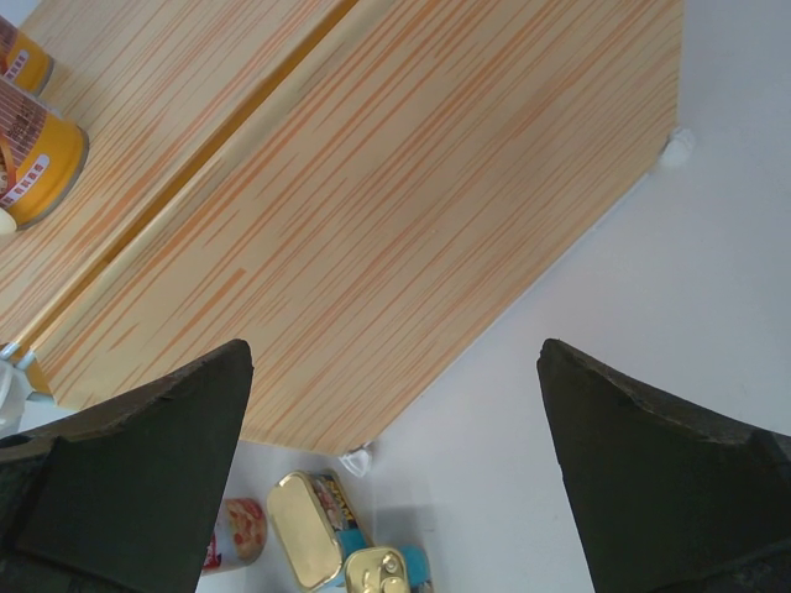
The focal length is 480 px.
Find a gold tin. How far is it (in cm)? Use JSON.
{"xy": [312, 518], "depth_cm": 40.7}
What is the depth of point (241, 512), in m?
0.465
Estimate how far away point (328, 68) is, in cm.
19.5
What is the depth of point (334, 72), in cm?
19.8
